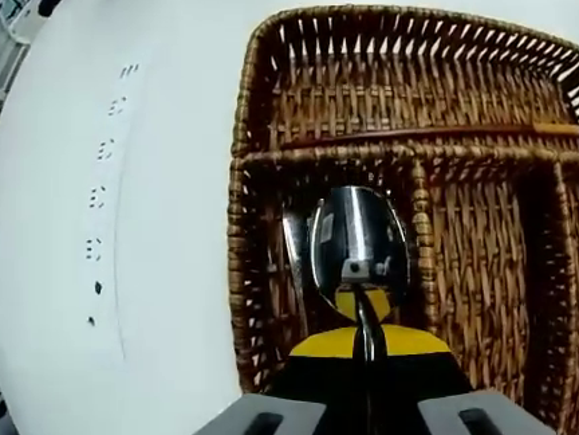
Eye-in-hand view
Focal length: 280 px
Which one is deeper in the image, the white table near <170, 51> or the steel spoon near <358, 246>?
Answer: The white table
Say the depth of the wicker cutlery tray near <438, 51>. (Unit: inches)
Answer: 6.0 in
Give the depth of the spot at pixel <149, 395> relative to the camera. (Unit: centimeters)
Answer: 16.9 cm
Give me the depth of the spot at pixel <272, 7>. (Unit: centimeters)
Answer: 20.5 cm
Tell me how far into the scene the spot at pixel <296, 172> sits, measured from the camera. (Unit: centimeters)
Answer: 13.2 cm
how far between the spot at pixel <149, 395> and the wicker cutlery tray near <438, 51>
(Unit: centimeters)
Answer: 33.2 cm
